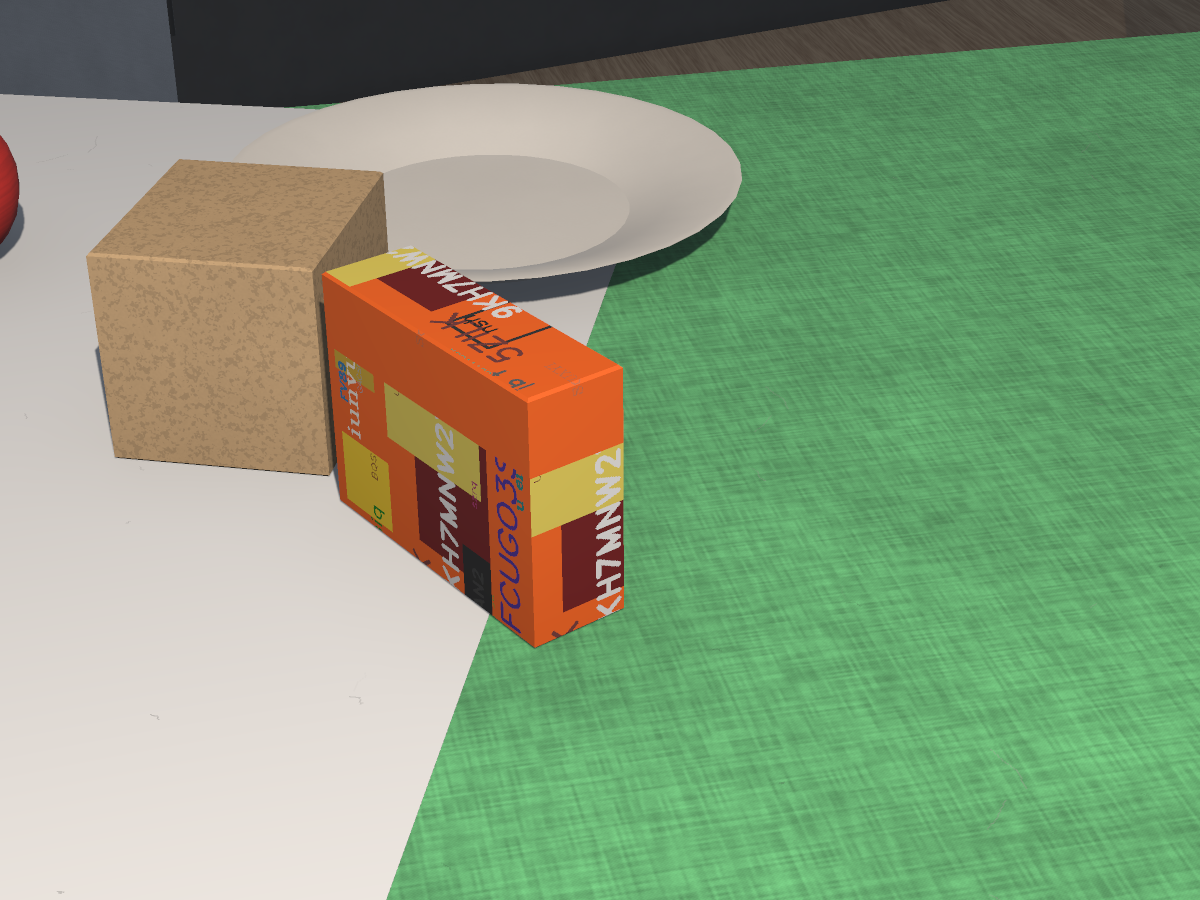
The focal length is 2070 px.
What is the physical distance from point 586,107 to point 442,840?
1.373 ft

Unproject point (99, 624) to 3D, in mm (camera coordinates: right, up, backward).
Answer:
(-128, -45, -531)

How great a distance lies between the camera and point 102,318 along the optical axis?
1.910 feet

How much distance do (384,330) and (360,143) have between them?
279 millimetres

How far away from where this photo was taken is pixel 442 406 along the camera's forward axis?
51.8cm

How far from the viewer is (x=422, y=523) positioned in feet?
1.794

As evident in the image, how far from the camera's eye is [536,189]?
2.524 ft

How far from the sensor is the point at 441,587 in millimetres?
545

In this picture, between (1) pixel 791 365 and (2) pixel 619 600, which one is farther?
(1) pixel 791 365

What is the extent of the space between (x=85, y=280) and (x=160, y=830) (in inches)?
11.83

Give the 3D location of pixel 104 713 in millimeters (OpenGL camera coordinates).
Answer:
(-119, -63, -498)

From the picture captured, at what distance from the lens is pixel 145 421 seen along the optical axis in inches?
23.49

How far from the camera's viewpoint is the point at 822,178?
787 millimetres

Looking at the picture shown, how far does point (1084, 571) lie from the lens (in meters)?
0.549

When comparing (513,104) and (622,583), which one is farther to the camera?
(513,104)

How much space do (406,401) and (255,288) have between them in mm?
66

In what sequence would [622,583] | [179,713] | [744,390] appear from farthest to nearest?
1. [744,390]
2. [622,583]
3. [179,713]

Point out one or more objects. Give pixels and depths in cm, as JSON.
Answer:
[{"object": "box", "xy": [479, 440], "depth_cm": 50.8}]
